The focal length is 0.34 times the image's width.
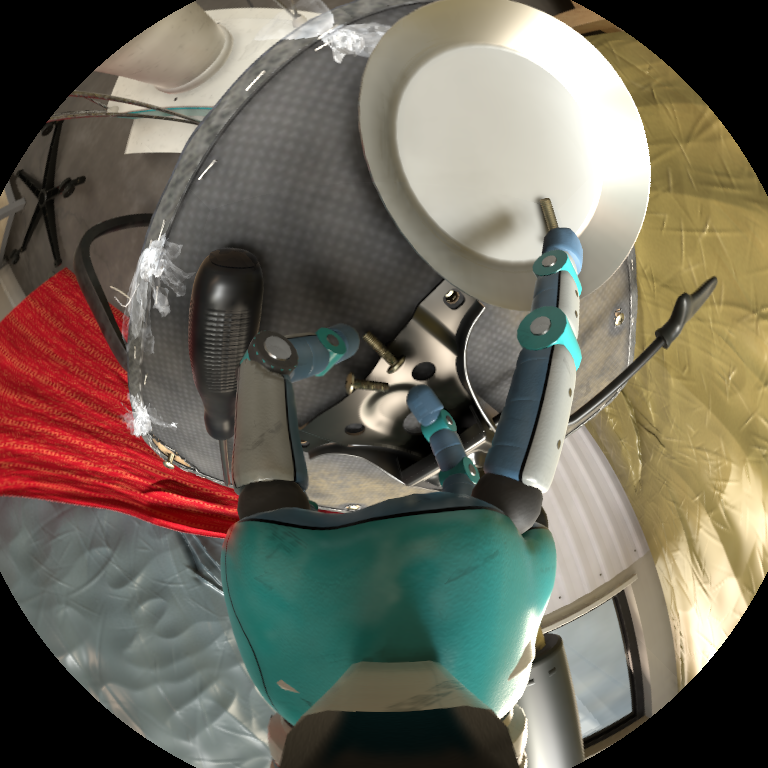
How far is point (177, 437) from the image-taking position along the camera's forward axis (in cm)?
17.0

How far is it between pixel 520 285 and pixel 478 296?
3.3 cm

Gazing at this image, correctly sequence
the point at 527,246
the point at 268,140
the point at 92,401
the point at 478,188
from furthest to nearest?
the point at 92,401
the point at 527,246
the point at 478,188
the point at 268,140

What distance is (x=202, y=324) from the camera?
0.260ft

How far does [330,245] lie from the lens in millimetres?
100

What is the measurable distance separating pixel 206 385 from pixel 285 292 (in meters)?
0.058

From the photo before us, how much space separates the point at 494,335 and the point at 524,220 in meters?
0.074

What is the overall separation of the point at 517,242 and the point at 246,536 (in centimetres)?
15.0

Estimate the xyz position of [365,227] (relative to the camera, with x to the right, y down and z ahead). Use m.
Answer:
(-0.008, -0.067, 0.097)

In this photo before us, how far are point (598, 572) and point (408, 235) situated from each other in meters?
1.390

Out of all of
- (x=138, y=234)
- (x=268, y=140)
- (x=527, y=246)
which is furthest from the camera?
(x=138, y=234)

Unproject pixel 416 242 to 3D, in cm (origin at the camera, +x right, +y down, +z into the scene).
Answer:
(1.1, -5.0, 8.1)

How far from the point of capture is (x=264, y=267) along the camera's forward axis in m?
0.100

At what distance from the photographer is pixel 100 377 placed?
453 mm

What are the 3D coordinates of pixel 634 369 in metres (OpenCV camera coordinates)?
(0.168, -0.010, 0.114)

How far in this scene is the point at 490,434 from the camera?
159 millimetres

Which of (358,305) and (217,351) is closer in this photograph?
(217,351)

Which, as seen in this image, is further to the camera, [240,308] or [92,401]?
[92,401]

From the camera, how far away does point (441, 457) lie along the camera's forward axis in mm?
117

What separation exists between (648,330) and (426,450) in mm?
834

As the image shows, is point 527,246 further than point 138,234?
No

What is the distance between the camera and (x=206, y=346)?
0.282ft

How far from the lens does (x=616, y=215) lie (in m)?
0.078
